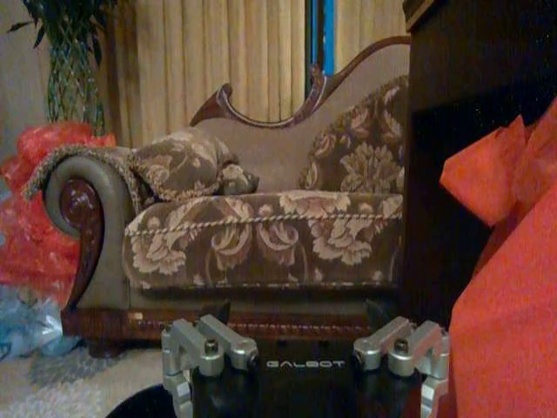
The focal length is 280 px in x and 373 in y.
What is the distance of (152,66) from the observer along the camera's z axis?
2383 mm

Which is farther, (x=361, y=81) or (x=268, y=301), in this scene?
(x=361, y=81)

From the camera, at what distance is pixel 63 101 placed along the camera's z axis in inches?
71.02

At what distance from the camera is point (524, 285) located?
0.615 feet

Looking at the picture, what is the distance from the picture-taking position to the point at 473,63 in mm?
361

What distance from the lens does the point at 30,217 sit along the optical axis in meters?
1.28

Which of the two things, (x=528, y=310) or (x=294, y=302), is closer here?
(x=528, y=310)

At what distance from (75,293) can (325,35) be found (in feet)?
7.38

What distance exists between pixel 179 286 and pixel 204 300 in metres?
0.10

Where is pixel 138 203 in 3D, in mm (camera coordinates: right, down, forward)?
(-541, -30, 1064)

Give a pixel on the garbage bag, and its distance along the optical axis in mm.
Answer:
[509,305], 192 mm

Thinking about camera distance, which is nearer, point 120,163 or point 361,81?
point 120,163

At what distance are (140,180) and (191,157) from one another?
19.8 cm

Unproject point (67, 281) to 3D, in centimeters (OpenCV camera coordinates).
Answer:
(-86.5, 20.6, 112.9)

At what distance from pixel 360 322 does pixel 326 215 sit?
1.074 feet

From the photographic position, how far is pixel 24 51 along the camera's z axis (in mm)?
1981

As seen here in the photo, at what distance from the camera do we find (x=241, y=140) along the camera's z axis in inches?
71.18

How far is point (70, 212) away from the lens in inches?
39.44
